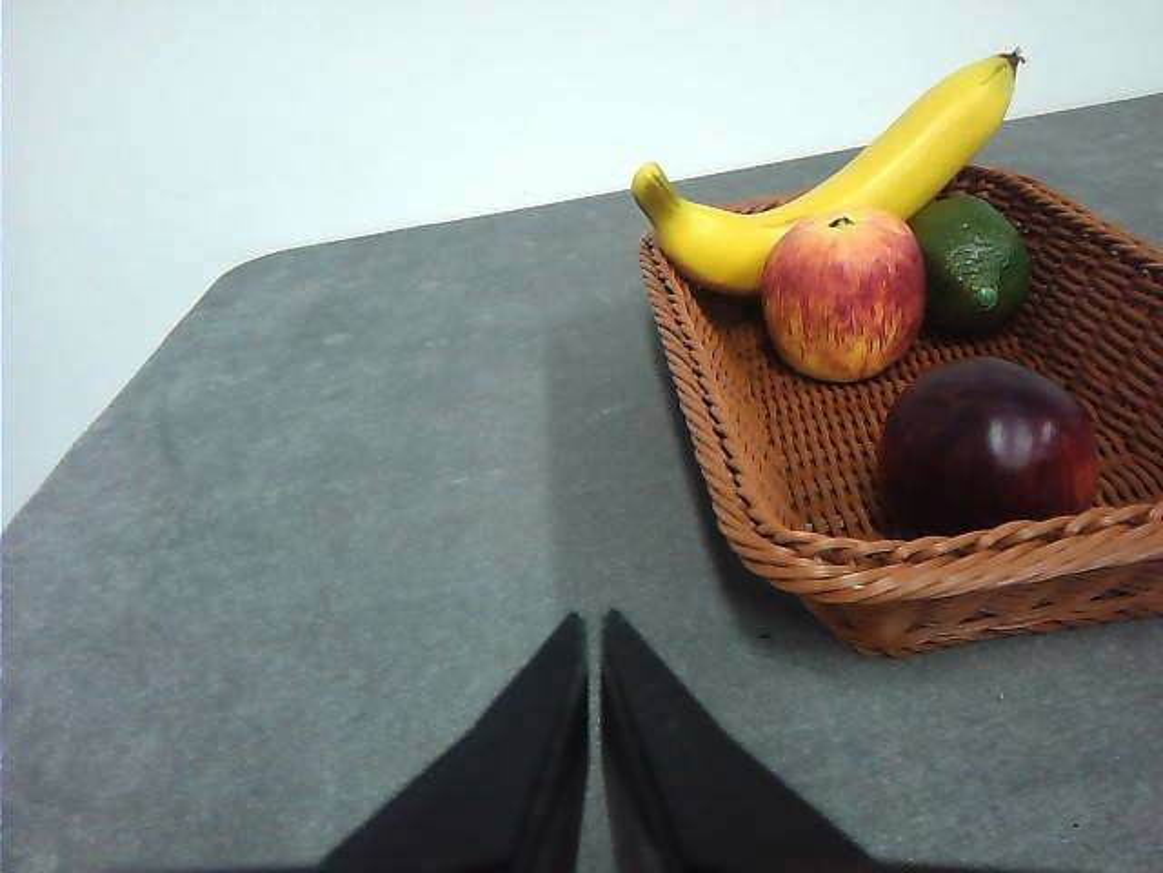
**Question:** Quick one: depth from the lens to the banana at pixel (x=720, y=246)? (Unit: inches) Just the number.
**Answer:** 15.5

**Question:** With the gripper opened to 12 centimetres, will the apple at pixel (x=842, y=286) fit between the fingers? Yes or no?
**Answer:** yes

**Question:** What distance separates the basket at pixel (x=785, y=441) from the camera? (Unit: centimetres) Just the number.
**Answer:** 34.5

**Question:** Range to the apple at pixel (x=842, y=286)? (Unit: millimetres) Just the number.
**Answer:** 339

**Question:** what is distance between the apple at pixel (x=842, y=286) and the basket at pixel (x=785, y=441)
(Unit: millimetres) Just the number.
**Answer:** 67

